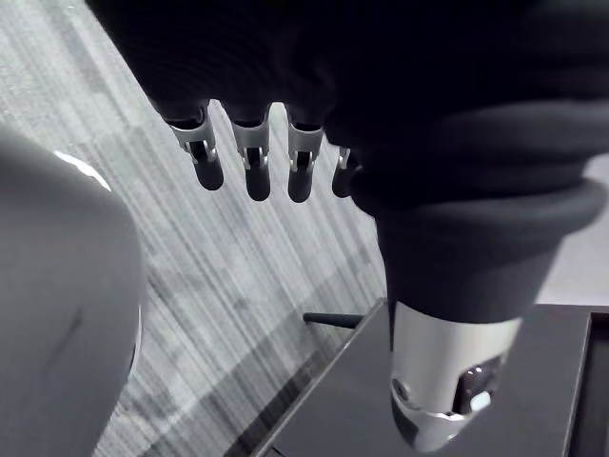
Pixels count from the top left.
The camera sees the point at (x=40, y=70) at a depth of 21 inches.
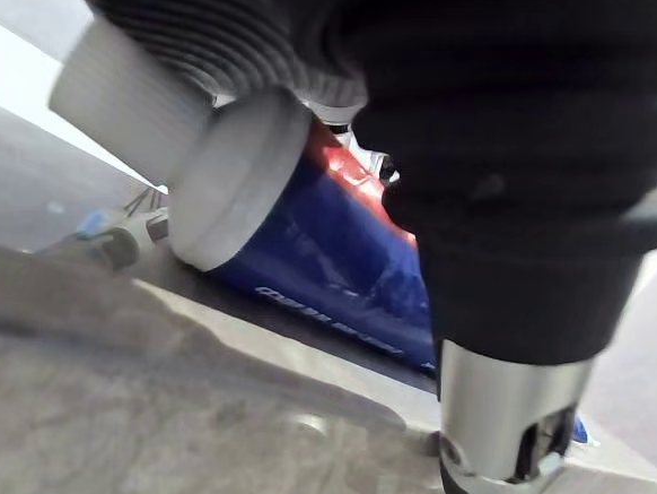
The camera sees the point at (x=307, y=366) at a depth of 3 inches.
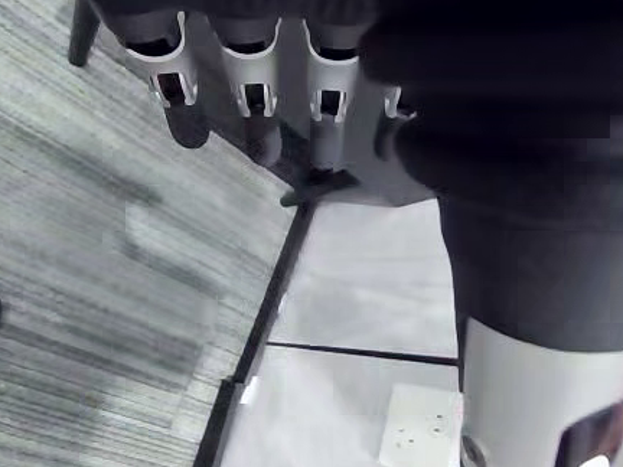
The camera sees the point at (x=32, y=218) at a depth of 24 inches.
